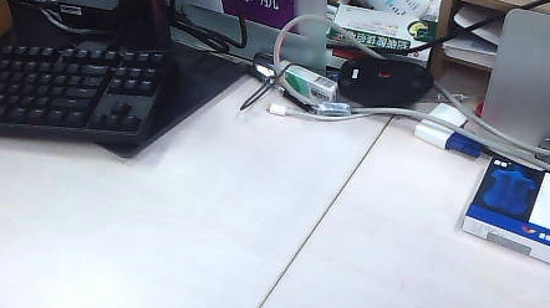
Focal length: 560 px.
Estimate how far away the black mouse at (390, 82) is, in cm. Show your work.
Physical size: about 11.0 cm
Edges: (339, 82), (433, 82)
Size in pixels = 433 - 339 = 94 px
Distance from the camera = focal length * physical size / size in pixels = 560 * 11.0 / 94 = 65.5 cm
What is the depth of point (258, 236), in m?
0.560
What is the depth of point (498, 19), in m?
0.625
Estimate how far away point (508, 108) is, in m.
0.614
